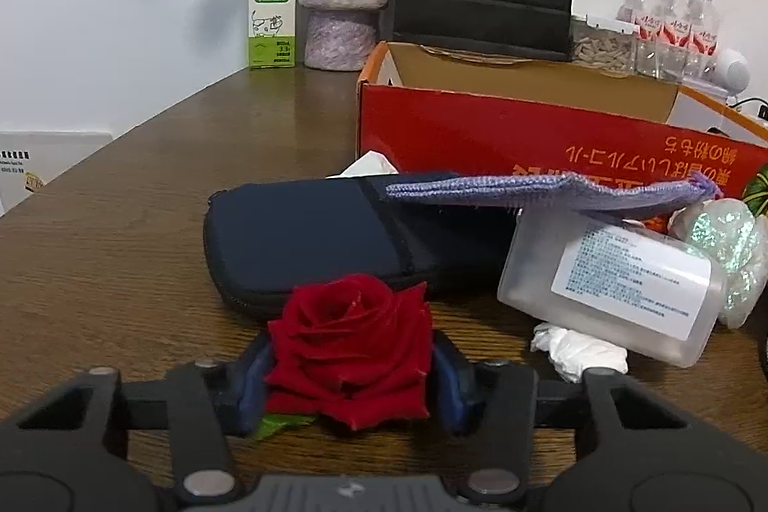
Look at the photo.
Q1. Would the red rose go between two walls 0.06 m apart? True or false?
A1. true

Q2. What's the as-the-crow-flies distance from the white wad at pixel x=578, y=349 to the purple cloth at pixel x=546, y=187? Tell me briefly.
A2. About 0.06 m, straight-line.

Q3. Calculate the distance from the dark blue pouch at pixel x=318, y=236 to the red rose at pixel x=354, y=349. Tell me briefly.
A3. It comes to 0.07 m.

